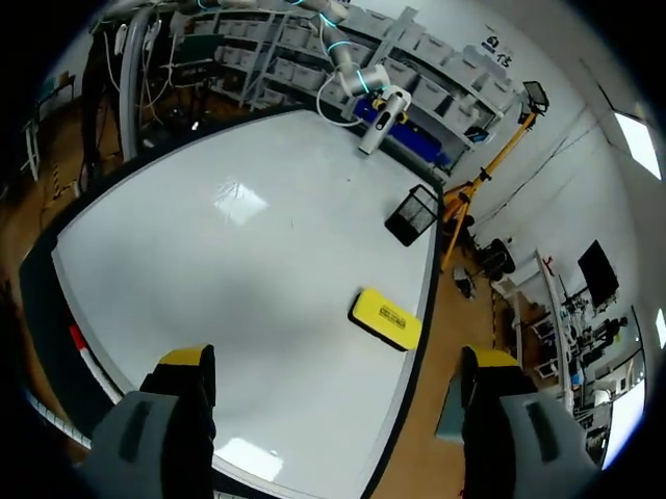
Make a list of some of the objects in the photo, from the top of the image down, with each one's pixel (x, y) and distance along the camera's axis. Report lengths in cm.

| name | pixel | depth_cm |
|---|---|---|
| gray storage bin | [400, 75] | 130.1 |
| gray storage bin | [306, 78] | 165.3 |
| gray storage bin | [428, 95] | 138.1 |
| gray storage bin | [271, 97] | 194.6 |
| gray storage bin | [458, 117] | 139.4 |
| black mesh pen holder | [417, 212] | 39.0 |
| yellow whiteboard eraser | [370, 311] | 28.3 |

